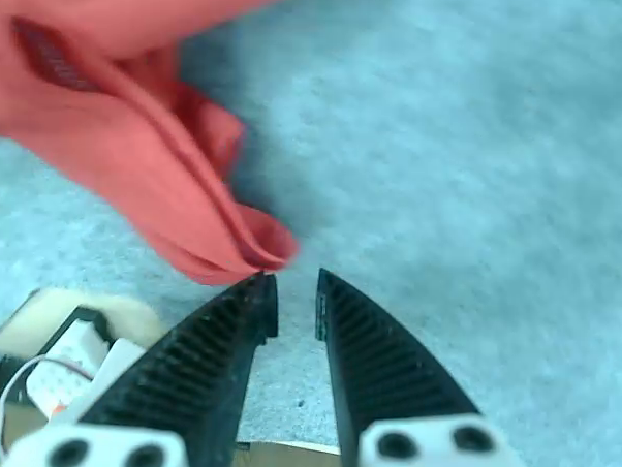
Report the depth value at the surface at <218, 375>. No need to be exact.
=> 96 millimeters
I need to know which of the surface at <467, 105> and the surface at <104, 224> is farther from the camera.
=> the surface at <104, 224>
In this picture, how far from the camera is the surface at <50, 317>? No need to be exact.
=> 258 millimeters
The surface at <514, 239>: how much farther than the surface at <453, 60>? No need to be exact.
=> 37 millimeters
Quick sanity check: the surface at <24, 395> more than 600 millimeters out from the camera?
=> no
